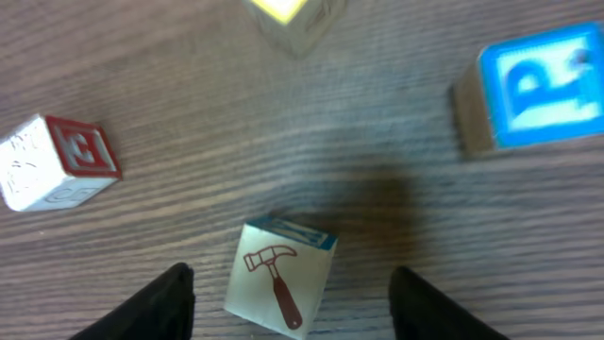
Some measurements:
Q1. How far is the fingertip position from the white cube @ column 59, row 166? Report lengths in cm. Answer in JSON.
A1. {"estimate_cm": 10.5}

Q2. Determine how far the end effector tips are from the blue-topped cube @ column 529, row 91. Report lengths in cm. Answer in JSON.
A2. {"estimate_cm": 8.7}

